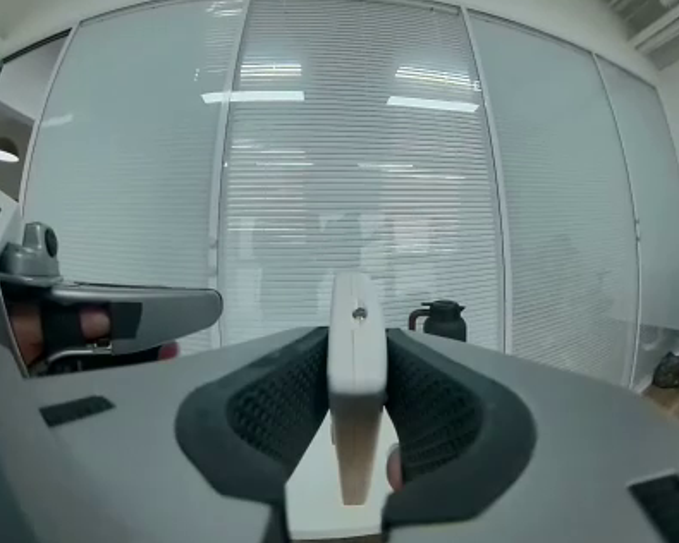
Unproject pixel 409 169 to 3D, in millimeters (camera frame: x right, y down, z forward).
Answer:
(265, -377, 895)

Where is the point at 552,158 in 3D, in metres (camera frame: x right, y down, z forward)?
(1.005, -0.476, 0.905)

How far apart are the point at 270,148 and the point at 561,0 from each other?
2.309m

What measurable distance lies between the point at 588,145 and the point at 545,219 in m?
0.584

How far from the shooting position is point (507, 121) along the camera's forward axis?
883 mm

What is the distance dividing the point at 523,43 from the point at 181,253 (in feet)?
6.407

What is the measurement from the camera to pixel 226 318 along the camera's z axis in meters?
0.926

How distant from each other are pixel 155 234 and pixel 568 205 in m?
1.773

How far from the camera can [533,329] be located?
3.172ft

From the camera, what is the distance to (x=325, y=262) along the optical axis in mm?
923

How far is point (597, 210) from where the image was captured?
93.8cm

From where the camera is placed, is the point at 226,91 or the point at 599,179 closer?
the point at 226,91

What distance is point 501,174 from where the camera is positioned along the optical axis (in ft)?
2.922

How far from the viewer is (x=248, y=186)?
88.6 centimetres

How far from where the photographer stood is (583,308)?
97.5cm

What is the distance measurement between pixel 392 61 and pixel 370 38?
15.8cm

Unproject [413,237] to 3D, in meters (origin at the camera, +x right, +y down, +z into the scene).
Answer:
(0.270, -0.116, 0.922)

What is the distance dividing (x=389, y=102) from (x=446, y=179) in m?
0.390

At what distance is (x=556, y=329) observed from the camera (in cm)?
97.5
